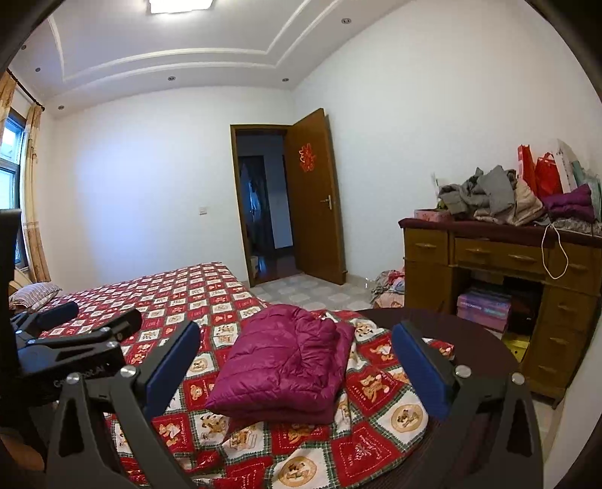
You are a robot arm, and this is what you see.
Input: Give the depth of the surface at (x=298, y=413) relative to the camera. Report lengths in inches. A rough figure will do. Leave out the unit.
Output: 10
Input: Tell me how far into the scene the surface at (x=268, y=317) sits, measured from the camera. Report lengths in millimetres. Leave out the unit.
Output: 462
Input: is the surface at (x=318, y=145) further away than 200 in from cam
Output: no
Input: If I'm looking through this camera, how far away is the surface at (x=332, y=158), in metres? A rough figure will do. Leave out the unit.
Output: 2.18
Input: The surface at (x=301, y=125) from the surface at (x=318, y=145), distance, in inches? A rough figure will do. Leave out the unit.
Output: 16
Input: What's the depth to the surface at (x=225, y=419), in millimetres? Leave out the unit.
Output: 276
